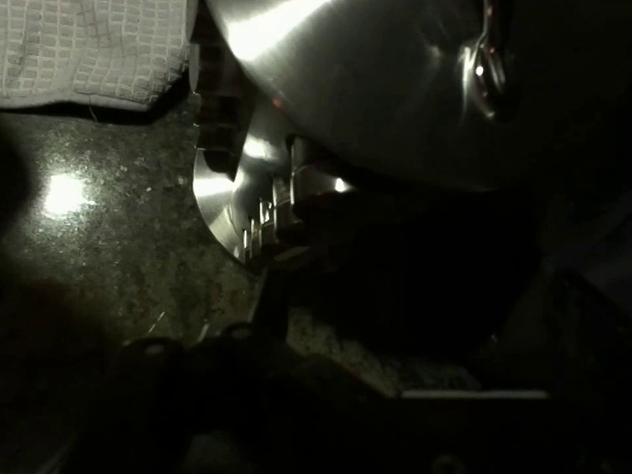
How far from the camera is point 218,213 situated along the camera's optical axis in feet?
1.51

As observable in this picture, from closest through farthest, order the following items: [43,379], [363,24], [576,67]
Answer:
1. [363,24]
2. [576,67]
3. [43,379]

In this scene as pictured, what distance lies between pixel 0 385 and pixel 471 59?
44.6 cm

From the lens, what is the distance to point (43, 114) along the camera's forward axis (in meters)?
0.45

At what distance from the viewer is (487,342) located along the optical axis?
51.9 centimetres

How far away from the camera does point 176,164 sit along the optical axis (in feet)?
1.56

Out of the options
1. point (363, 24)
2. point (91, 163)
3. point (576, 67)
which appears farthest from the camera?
point (91, 163)

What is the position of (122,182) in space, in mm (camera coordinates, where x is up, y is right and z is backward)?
(52, -183, -461)

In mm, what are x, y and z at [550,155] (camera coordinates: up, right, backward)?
(31, 88, -181)

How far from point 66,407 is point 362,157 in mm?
391

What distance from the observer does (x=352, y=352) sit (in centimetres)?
49.0

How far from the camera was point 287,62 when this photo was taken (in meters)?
0.16

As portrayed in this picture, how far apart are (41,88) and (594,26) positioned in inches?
17.59

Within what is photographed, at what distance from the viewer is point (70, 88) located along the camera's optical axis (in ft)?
1.43

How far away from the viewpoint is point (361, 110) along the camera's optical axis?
16.1cm

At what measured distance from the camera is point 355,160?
0.536ft

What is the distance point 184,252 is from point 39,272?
0.12m

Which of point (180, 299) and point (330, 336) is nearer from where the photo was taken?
point (180, 299)

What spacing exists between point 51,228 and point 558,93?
422 mm

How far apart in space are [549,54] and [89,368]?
425mm

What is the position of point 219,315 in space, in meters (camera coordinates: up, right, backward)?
(-0.075, -0.092, -0.463)

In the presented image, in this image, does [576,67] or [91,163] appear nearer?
[576,67]

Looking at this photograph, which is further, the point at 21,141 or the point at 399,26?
the point at 21,141
